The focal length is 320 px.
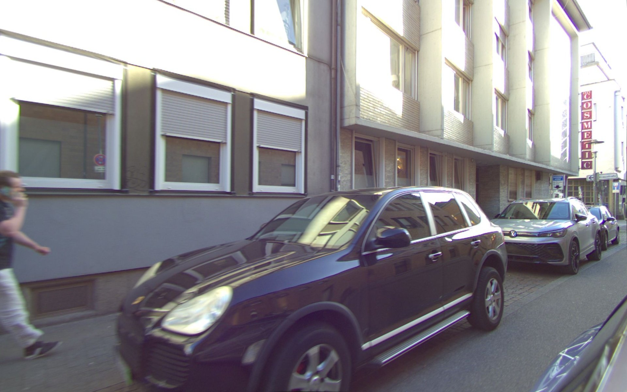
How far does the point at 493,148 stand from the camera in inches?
446

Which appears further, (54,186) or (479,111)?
(479,111)

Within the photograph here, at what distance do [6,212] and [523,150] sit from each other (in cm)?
1625

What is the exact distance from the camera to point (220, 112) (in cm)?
528

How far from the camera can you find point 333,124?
6765 millimetres

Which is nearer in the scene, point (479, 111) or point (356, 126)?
point (356, 126)

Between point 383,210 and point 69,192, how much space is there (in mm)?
3758

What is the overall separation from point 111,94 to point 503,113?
14.4 m

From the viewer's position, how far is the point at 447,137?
966 centimetres

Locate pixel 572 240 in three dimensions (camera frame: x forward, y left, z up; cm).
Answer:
(670, -545, -97)

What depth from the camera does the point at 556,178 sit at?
54.8 ft

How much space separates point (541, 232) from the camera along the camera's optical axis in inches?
269

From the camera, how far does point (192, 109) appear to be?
4.99 meters

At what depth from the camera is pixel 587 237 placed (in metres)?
7.61

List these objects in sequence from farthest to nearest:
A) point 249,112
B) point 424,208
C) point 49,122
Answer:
point 49,122 > point 249,112 > point 424,208

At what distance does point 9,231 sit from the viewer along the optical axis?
10.4 feet

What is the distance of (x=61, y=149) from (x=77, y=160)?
0.19 metres

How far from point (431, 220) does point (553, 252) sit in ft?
16.7

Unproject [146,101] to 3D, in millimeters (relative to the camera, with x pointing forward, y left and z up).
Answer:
(4546, 2284, 1221)

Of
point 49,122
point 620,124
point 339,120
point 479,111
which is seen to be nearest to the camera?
point 339,120

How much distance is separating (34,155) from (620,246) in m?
21.0

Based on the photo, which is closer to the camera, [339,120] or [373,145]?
[339,120]

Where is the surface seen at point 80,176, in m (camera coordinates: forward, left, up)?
(4.10, 2.89, 0.20)
